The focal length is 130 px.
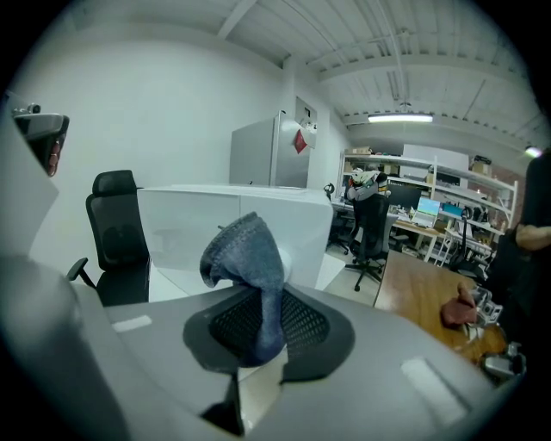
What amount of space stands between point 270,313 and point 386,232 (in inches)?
57.37

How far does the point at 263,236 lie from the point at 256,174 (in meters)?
0.91

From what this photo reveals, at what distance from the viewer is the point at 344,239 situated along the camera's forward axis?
90.46 inches

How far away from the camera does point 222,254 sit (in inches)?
3.57

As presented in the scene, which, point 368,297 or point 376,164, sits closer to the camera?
point 368,297

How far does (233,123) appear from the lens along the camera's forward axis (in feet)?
3.63

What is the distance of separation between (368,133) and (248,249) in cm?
392.5

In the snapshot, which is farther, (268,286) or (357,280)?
(357,280)

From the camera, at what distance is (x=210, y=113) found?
934 mm

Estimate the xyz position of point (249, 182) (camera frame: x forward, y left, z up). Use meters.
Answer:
(0.989, 0.201, 0.289)

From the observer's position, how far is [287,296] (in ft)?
0.29

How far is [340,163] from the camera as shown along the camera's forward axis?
2748 mm

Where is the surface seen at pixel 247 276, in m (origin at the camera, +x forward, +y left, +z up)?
(0.086, 0.019, -0.041)

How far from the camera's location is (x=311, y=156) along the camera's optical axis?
1.67 m

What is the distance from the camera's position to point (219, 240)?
9.3 centimetres

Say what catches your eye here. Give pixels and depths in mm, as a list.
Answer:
- cloth (250, 258): 88 mm

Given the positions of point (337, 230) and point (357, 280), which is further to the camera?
point (337, 230)

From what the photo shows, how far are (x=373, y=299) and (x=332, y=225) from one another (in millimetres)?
1219
